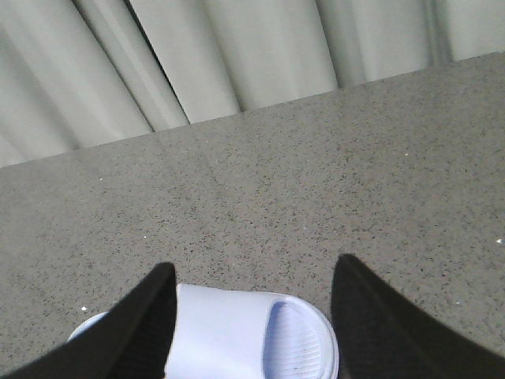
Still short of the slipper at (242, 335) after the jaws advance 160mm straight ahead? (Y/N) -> N
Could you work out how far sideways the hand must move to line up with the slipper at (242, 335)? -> left by 8mm
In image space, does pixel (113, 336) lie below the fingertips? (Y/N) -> Y
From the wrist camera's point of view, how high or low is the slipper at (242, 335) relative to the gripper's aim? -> down by 131mm
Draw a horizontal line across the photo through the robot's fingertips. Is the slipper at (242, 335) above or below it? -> below
